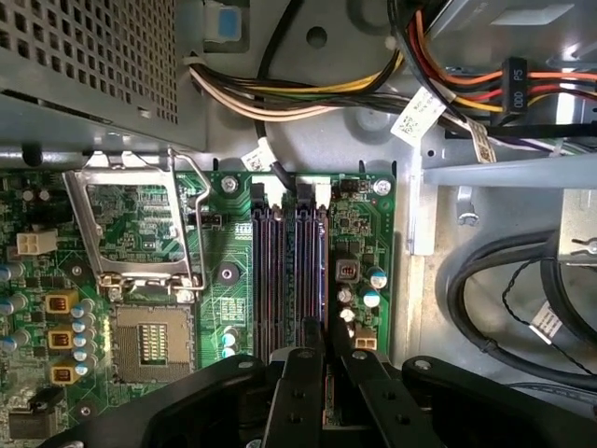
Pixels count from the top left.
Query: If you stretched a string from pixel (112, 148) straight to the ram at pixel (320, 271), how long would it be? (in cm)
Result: Approx. 9.8 cm
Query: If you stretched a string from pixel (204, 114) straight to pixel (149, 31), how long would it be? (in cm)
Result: Approx. 6.2 cm
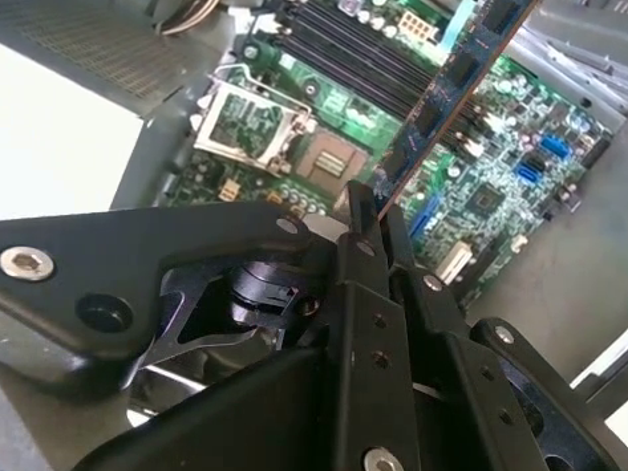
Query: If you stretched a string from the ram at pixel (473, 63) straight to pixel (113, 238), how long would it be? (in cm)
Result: Approx. 10.3 cm
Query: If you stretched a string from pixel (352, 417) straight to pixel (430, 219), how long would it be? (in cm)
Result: Approx. 32.4 cm
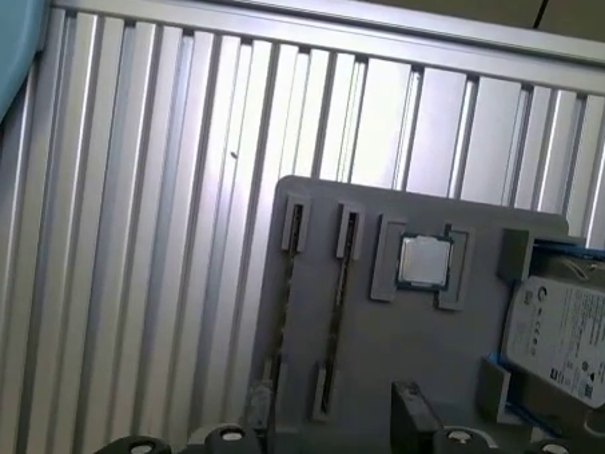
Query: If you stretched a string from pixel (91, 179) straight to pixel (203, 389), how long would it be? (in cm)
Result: Approx. 16.6 cm
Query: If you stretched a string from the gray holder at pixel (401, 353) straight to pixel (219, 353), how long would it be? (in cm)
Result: Approx. 12.8 cm
